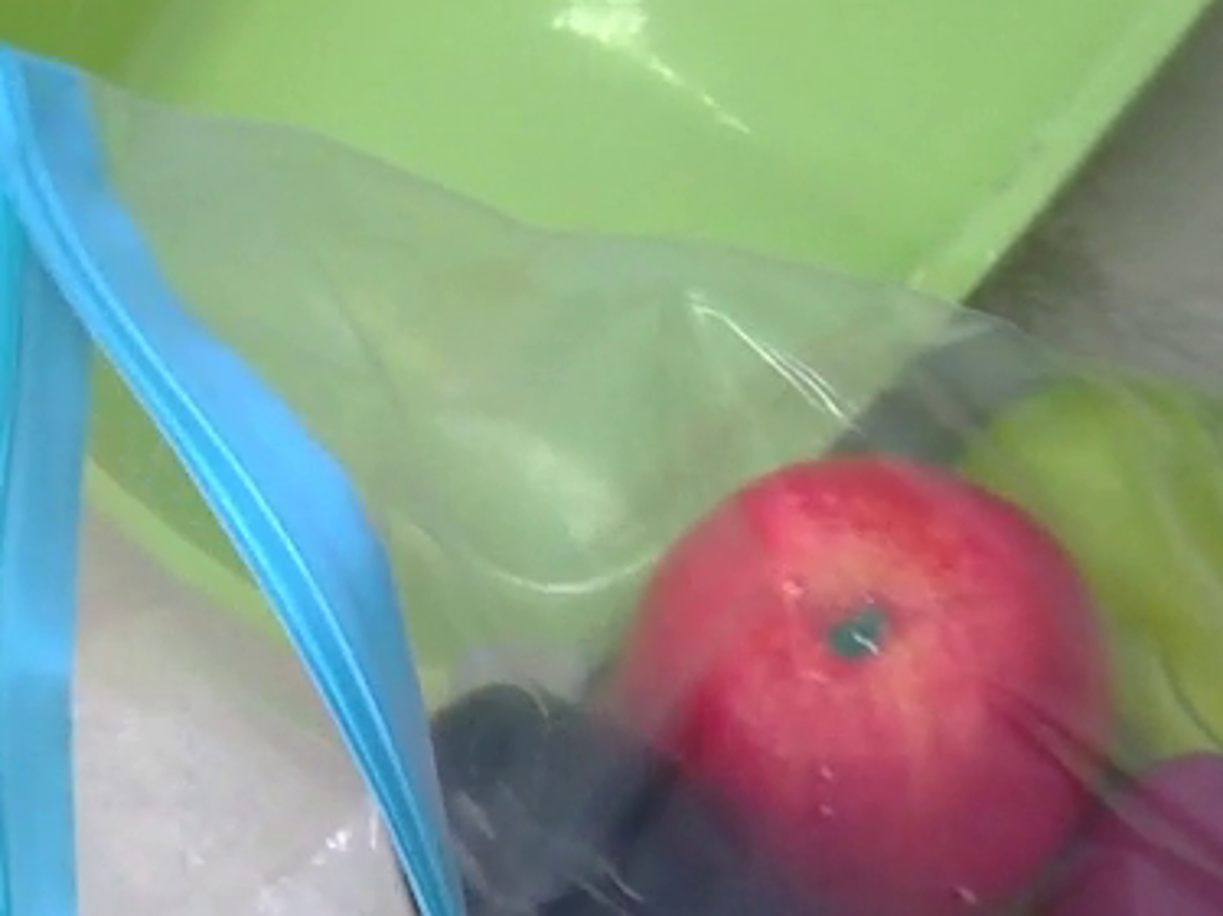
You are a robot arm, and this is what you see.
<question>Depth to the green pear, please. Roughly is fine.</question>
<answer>226 millimetres.</answer>
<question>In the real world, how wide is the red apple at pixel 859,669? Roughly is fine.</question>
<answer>70 millimetres.</answer>
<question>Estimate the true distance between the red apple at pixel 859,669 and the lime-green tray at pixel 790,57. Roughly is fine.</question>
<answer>214 millimetres.</answer>
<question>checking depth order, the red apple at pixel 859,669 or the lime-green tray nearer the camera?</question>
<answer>The red apple.</answer>
